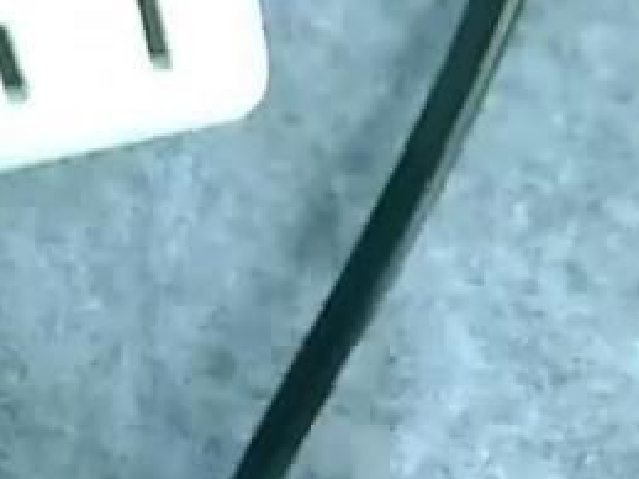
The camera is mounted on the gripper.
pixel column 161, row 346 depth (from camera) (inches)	4.9
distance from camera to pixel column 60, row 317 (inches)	4.9
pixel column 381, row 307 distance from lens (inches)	4.9
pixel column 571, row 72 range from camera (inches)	4.4
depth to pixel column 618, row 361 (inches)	5.0
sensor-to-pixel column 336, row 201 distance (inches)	4.6
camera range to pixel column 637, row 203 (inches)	4.7
